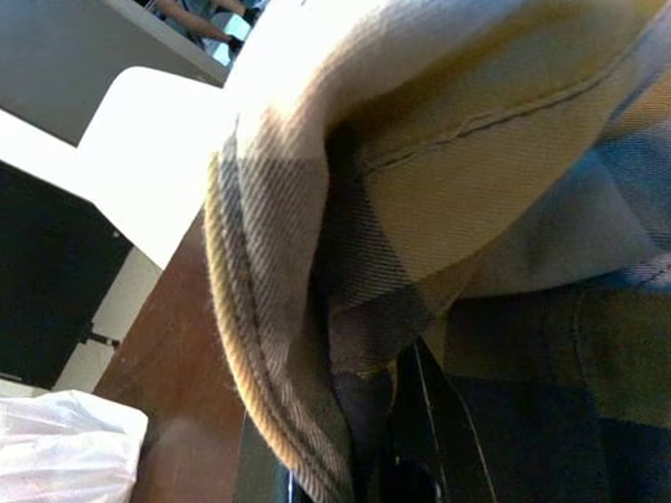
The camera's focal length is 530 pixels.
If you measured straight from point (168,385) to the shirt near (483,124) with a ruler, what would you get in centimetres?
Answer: Roughly 43.2 centimetres
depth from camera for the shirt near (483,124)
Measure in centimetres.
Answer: Roughly 5.8 centimetres
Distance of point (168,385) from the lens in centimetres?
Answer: Roughly 44.2 centimetres
